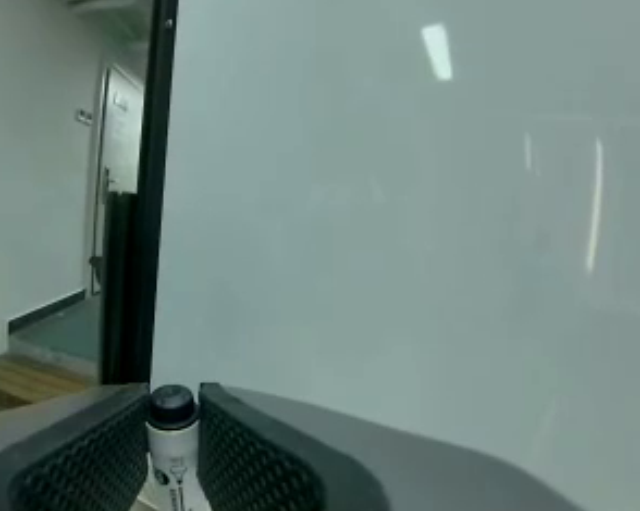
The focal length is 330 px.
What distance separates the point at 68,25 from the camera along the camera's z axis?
1.427 metres

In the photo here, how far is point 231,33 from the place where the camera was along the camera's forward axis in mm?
161

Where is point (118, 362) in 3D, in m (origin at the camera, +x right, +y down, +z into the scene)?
(-0.126, 0.076, 0.185)

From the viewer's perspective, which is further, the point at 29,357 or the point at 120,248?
the point at 29,357

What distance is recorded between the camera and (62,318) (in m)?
1.687

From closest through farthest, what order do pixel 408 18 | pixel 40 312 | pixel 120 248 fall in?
1. pixel 408 18
2. pixel 120 248
3. pixel 40 312

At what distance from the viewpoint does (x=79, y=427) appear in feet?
0.198

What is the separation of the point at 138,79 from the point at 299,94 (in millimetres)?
3354

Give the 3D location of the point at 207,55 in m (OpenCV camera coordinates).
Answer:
(-0.057, -0.117, 0.164)

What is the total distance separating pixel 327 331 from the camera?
0.172m

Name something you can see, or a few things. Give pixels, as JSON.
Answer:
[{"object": "large pale board", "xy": [499, 101]}]

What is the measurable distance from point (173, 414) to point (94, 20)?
115.22 inches

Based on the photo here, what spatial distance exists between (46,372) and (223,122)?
181.1 centimetres

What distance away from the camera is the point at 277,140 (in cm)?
16.5

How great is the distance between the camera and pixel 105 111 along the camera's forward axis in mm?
2077

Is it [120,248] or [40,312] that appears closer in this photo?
[120,248]

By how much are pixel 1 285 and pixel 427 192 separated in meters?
1.994

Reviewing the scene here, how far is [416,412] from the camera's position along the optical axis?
0.560 feet
